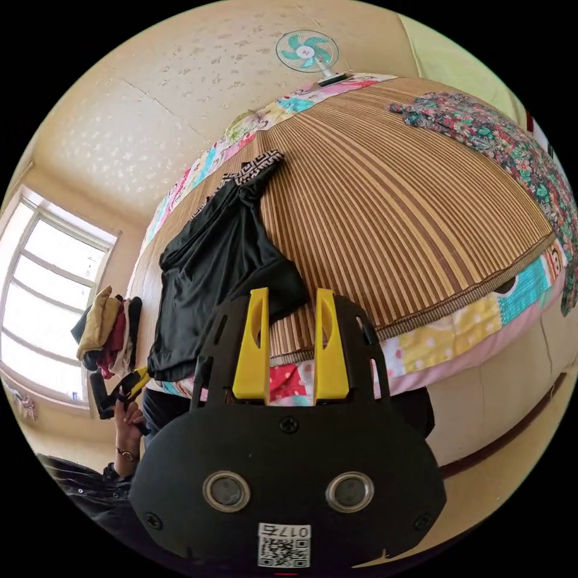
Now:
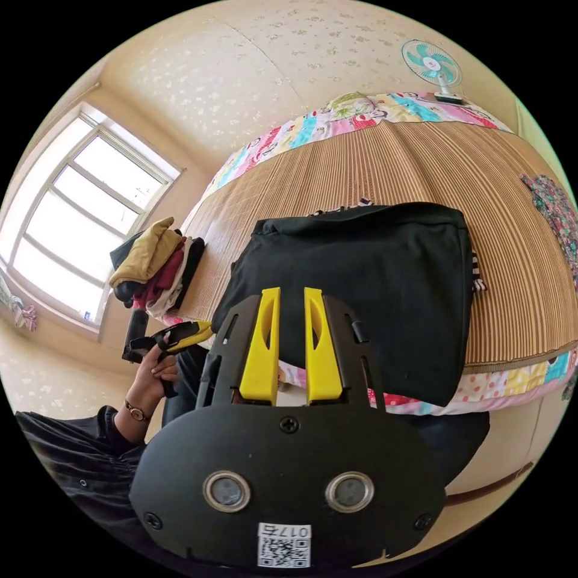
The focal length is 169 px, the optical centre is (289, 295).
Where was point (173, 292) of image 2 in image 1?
[126, 351]
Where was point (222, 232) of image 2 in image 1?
[149, 286]
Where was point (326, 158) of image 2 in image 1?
[209, 191]
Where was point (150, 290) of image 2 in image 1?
[107, 355]
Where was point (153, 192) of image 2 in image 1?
[99, 263]
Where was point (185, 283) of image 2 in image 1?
[134, 340]
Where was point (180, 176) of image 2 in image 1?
[118, 240]
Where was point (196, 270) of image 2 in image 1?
[139, 326]
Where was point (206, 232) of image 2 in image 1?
[142, 289]
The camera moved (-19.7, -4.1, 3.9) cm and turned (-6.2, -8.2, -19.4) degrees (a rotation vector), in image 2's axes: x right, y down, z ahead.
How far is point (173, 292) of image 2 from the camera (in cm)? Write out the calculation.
Same point in image 1: (126, 351)
Lens distortion: too large to triangulate
Depth: about 55.3 cm
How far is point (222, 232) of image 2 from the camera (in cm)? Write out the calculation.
Same point in image 1: (149, 286)
Lens distortion: too large to triangulate
Depth: about 60.1 cm
